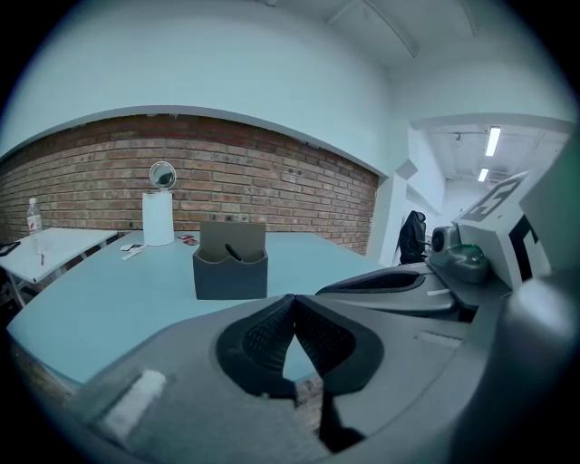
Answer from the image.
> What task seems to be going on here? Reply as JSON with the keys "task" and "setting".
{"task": "a gripper seems to be working with items on a table, perhaps about to handle the dark organizer box", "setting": "a room with a brick wall"}
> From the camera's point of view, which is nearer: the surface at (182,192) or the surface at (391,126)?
the surface at (182,192)
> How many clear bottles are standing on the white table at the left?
There is one clear bottle on the white table.
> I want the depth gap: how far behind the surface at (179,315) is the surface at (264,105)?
roughly 38.7 cm
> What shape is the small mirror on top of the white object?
Round, like a disc.
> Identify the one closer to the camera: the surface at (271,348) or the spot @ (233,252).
the surface at (271,348)
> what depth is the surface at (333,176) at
roughly 103.2 cm
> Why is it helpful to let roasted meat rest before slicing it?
Resting helps the meat hold on to more of its juices when it is cut.
